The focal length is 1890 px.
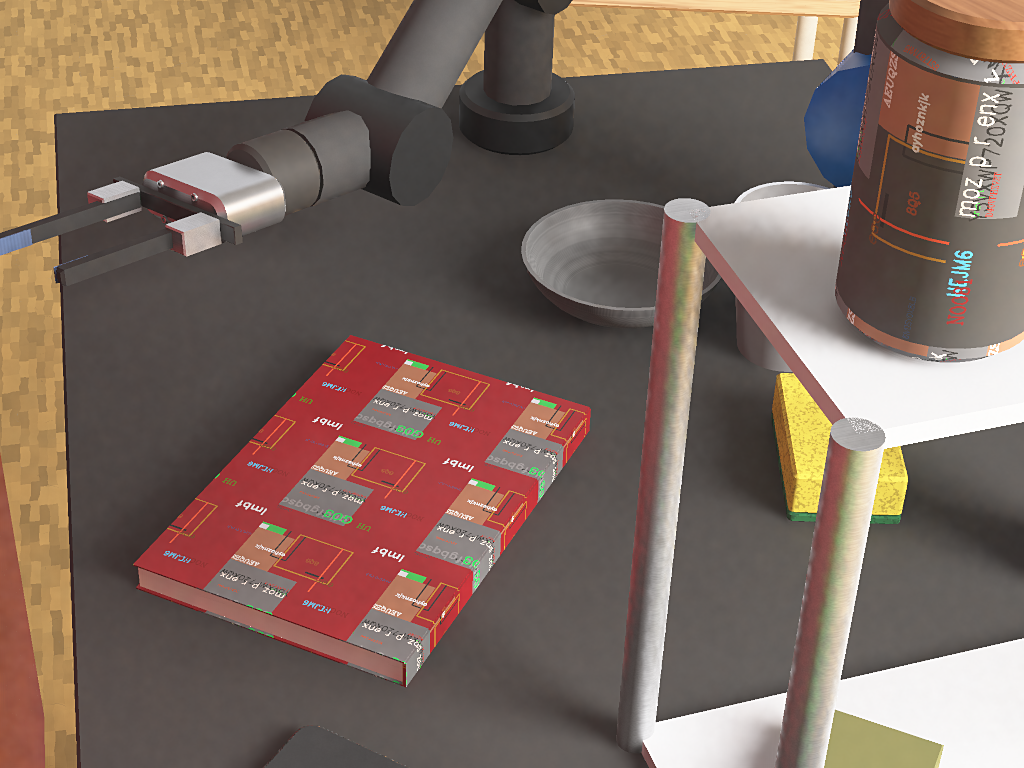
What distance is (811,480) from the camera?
1.096 metres

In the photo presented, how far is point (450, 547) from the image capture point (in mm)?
1061

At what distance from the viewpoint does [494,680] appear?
39.52 inches

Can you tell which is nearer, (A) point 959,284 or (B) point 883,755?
(A) point 959,284

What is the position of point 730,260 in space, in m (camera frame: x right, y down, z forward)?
(0.087, -0.049, 0.754)

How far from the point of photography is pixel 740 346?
49.16 inches

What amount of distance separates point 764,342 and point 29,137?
1.832 metres

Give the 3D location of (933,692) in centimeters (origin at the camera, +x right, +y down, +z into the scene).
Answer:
(22.1, 16.2, 99.4)

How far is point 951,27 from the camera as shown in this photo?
0.625 metres

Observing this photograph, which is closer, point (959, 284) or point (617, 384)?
point (959, 284)

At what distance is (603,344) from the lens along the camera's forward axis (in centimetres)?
125.5

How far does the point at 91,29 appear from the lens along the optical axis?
3087 millimetres

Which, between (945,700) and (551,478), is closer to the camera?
(945,700)

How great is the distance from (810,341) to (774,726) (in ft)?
1.062

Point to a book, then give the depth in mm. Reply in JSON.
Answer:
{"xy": [367, 507], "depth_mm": 1086}

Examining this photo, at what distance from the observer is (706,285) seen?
1277 mm

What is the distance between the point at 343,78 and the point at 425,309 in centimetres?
16.3

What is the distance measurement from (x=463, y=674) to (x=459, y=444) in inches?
6.87
